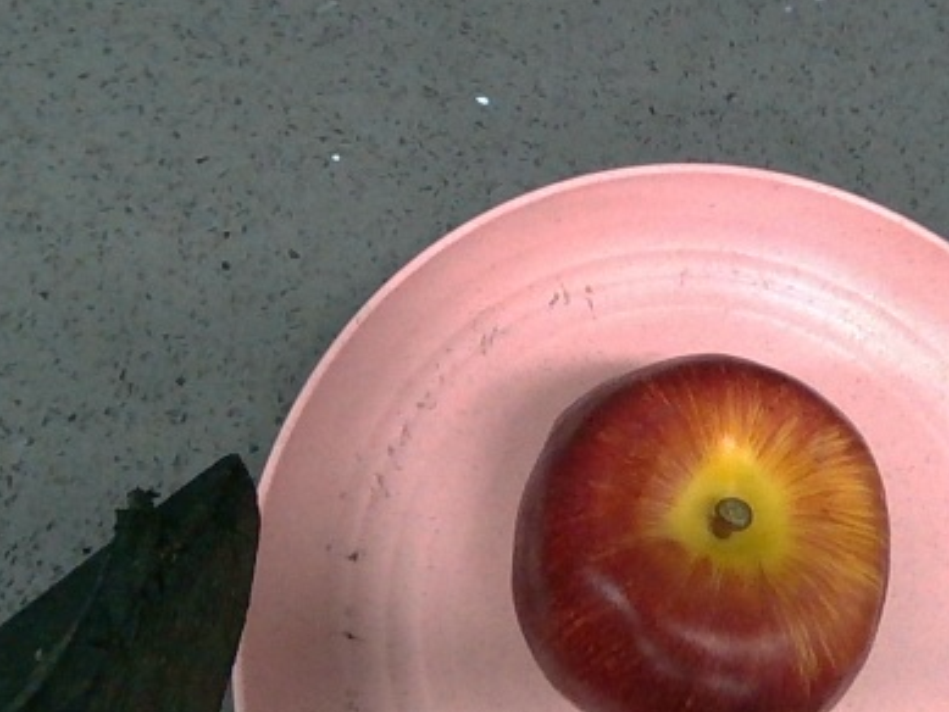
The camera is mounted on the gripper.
if the gripper stays where it is, does the apple have to go left to line up with it?
(A) No
(B) Yes
-> B
Which vertical direction in image space increases the gripper's clearance from the apple?
(A) up
(B) down
-> A
